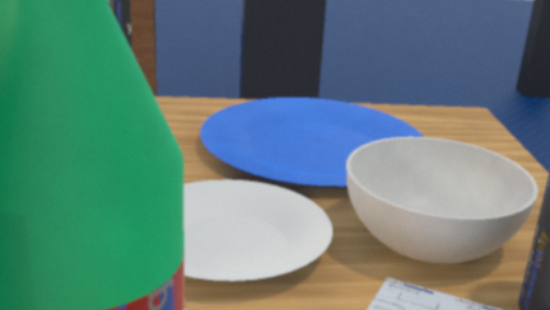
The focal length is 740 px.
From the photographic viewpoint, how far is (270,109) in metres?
0.815

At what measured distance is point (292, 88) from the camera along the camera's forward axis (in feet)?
7.859

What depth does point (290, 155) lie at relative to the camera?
0.722m

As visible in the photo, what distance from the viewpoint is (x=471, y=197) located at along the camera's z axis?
61.6cm

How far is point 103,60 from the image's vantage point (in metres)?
0.226

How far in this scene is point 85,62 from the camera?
8.75 inches
